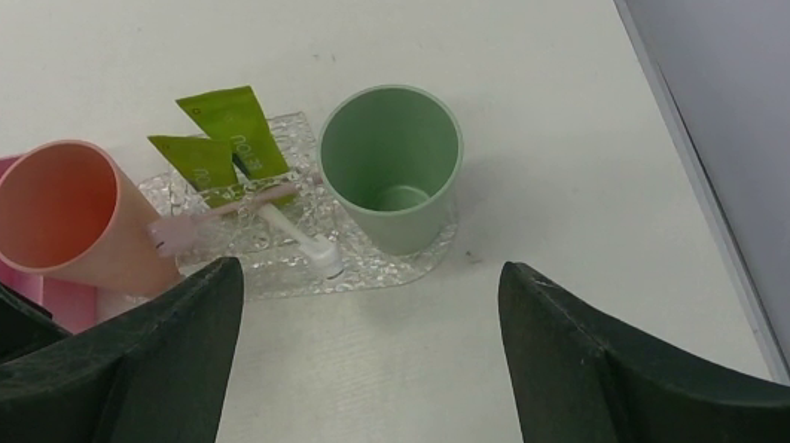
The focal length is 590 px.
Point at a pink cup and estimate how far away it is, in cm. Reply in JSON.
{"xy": [66, 216], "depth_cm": 41.5}
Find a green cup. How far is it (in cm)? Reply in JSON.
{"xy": [390, 143], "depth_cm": 41.7}
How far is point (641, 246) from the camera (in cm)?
44.5
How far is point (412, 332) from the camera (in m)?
0.439
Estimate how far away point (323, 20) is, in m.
0.547
